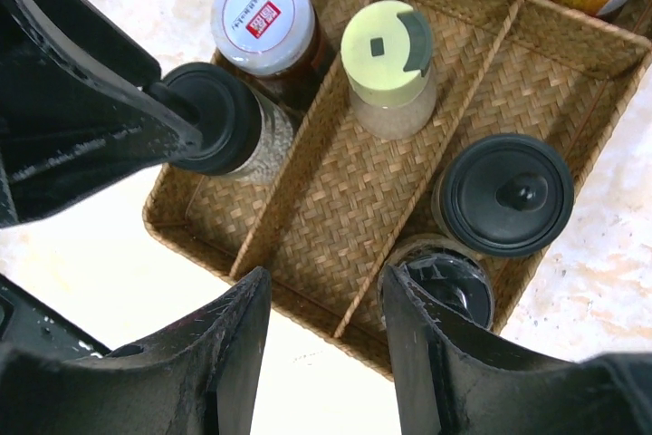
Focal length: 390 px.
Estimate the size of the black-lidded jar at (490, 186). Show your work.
Actual size ~ 6.2 cm
Endpoints: (449, 164), (564, 227)
Apparent size = sqrt((564 - 449)**2 + (227 - 164)**2) = 131 px
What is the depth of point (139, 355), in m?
0.069
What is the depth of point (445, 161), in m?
0.300
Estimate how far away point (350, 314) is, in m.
0.256
